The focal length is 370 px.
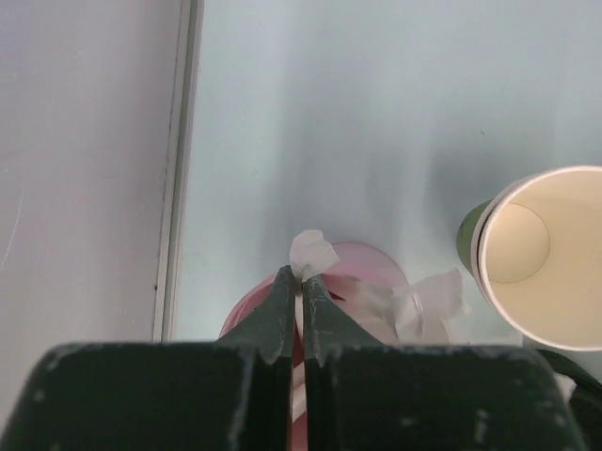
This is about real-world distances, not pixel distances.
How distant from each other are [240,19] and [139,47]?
3.80 inches

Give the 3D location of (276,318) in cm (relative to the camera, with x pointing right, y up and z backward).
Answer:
(-0.7, -2.3, -9.5)

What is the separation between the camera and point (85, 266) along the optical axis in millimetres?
305

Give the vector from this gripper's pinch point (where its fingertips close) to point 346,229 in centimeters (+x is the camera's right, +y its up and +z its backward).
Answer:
(3.8, 1.7, -16.9)

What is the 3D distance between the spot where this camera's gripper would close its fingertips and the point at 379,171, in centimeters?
18.7

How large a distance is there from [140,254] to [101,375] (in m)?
0.373

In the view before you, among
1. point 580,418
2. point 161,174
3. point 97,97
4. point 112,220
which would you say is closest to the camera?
point 580,418

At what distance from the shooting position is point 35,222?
0.257m

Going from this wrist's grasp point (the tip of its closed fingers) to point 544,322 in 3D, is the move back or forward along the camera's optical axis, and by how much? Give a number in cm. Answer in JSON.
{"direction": "forward", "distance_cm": 5.1}

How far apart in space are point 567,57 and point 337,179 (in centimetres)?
20.0

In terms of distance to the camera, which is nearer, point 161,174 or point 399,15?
point 399,15

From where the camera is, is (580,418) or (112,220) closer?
(580,418)

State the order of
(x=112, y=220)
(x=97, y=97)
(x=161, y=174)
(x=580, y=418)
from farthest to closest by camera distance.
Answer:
(x=161, y=174)
(x=112, y=220)
(x=97, y=97)
(x=580, y=418)

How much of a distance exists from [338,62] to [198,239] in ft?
0.663

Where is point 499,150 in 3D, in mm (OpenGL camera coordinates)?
(156, 62, -293)

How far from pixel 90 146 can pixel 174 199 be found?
0.105 metres

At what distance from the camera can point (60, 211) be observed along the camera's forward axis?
27.5 cm

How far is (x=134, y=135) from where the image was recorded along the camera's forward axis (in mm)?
344

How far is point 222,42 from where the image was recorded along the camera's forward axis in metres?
0.336

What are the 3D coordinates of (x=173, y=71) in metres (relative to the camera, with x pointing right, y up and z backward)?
(-0.138, 0.165, -0.384)

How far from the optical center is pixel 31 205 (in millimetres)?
252

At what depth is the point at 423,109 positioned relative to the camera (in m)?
0.303

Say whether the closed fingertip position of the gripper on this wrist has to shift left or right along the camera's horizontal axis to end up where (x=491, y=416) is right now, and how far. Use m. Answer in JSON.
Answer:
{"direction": "right", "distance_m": 0.017}

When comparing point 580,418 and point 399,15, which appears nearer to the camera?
point 580,418

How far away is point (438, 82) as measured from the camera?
300mm

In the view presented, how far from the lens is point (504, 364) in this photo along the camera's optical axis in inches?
1.29

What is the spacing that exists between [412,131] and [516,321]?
0.588 ft
